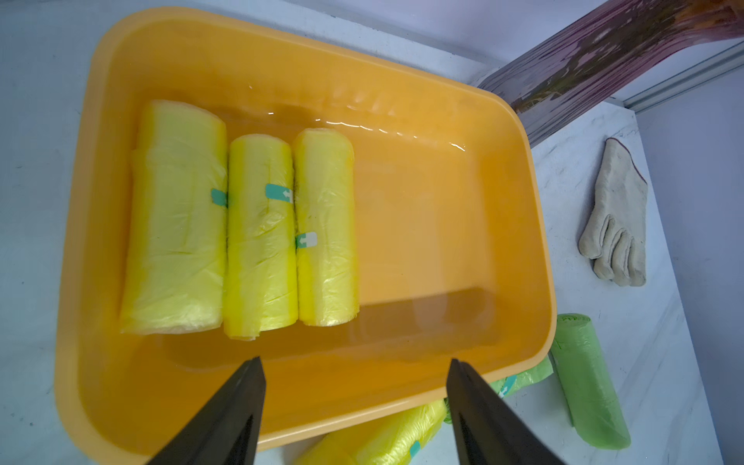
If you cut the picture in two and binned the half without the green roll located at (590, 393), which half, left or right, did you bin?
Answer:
Left
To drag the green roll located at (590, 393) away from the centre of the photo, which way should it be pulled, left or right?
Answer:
Right
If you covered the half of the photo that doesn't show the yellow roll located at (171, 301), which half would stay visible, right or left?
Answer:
Left
